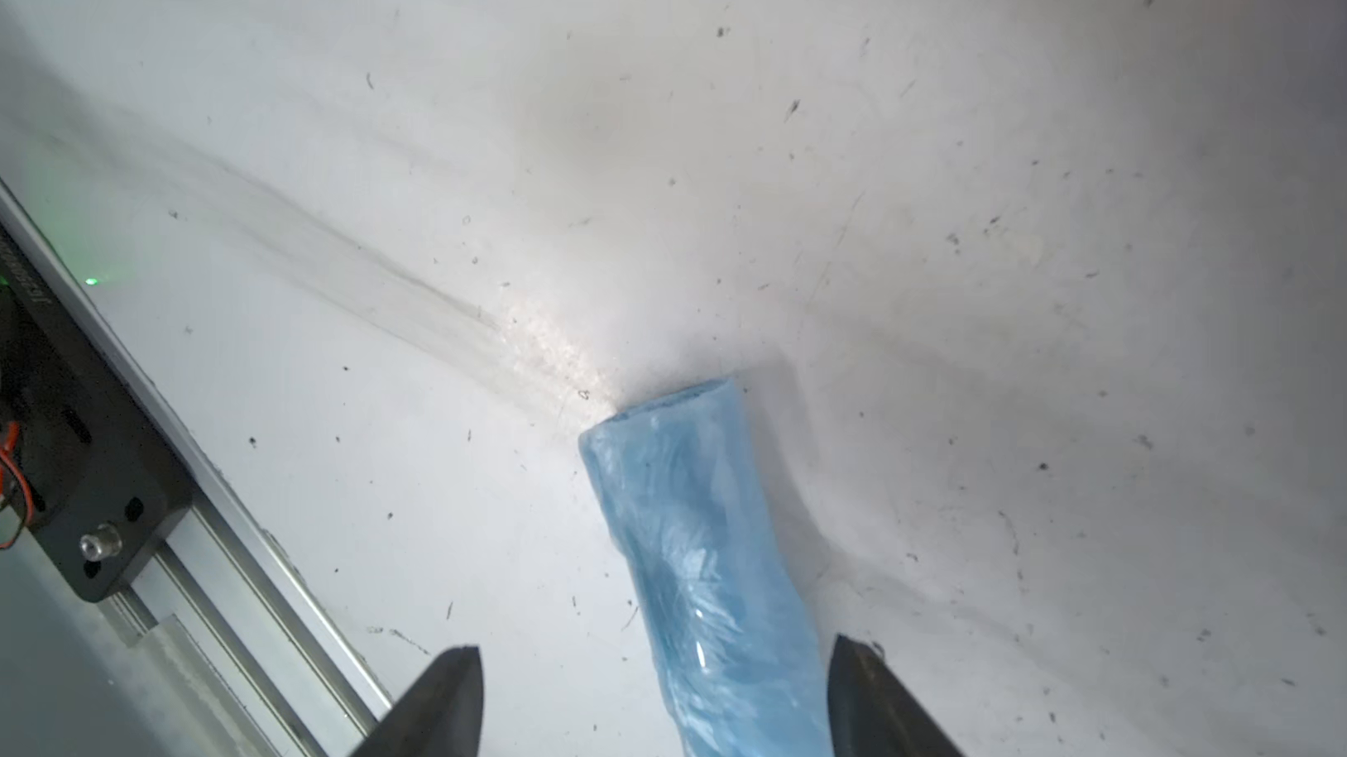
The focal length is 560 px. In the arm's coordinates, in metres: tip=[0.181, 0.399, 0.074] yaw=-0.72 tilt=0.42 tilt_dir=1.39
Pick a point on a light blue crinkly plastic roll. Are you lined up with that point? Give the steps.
Light blue crinkly plastic roll: pixel (669, 458)
Spot straight below the gripper: (684, 601)
Error right in the image ≈ -0.004 m
Error up in the image ≈ 0.029 m
Image right, in the arm's axes = (cos(yaw), sin(yaw)) = (cos(-0.72), sin(-0.72)) = (0.752, -0.659)
Image up, in the arm's axes = (-sin(yaw), cos(yaw)) = (0.659, 0.752)
Move = error right * image right + error up * image up = -0.004 * (0.752, -0.659) + 0.029 * (0.659, 0.752) = (0.016, 0.024) m
Goal = tip + move = (0.181, 0.399) + (0.016, 0.024) = (0.197, 0.423) m
Distance to move = sqrt(0.016^2 + 0.024^2) = 0.029 m
Lined up (within 0.02 m)? 0.029 >= 0.02, so no
